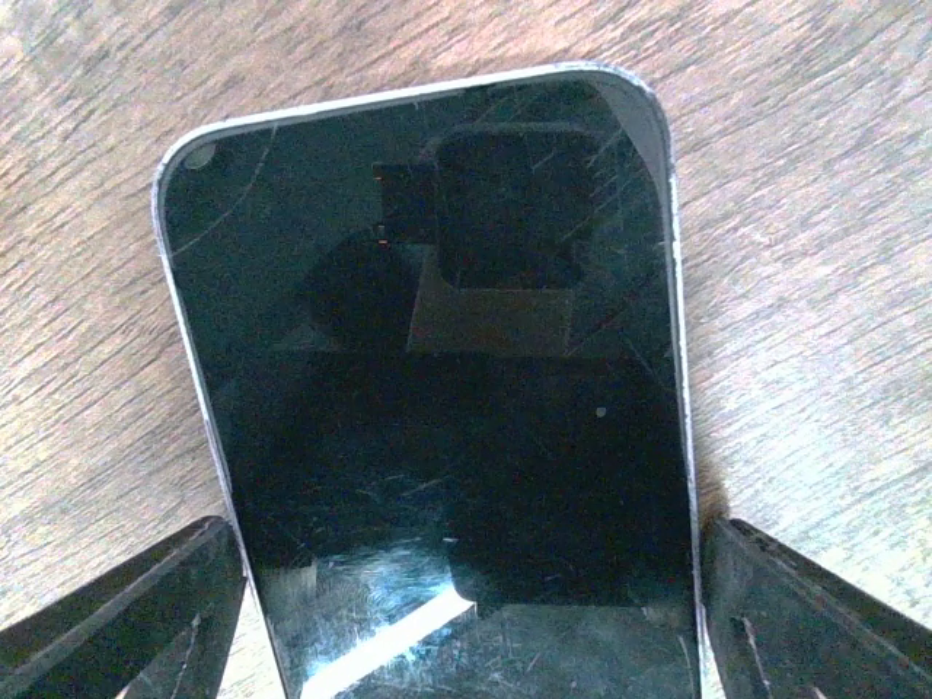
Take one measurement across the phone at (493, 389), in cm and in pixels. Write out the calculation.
Actual span ≈ 7.3 cm
Opposite edges: (203, 410), (684, 376)
Apparent span = sqrt((684 - 203)^2 + (410 - 376)^2) = 482 px
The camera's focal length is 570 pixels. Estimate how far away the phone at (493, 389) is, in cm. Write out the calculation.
Depth = focal length * actual span / apparent span = 570 * 7.3 / 482 = 8.6 cm
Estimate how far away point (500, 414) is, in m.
0.09
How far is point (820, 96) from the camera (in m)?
0.08
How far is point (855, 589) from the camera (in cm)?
6.7
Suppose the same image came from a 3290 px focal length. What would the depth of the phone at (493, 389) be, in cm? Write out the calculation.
Depth = focal length * actual span / apparent span = 3290 * 7.3 / 482 = 49.8 cm
